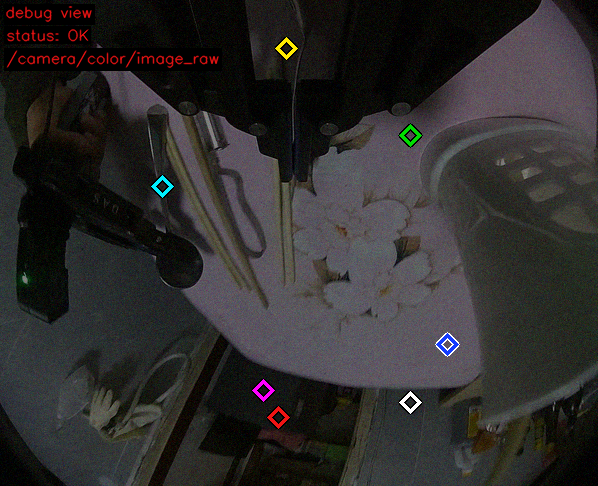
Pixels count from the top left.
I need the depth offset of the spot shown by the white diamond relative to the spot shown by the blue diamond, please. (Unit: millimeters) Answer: 277 millimetres
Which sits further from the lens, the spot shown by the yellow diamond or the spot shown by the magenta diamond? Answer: the spot shown by the magenta diamond
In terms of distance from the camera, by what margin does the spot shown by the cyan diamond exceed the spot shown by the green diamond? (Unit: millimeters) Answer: 59 millimetres
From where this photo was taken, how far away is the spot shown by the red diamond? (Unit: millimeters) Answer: 815 millimetres
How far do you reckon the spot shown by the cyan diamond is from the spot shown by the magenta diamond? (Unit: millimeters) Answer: 1150 millimetres
